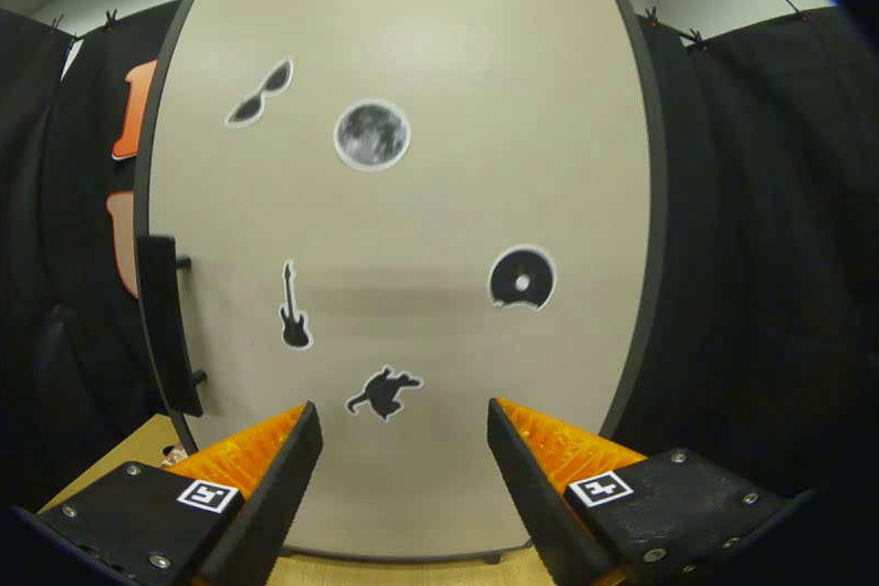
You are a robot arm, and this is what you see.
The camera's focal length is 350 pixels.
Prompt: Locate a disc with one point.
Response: (521,279)

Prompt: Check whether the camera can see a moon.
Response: yes

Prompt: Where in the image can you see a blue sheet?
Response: I can't find the blue sheet in this picture.

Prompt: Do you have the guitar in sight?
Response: yes

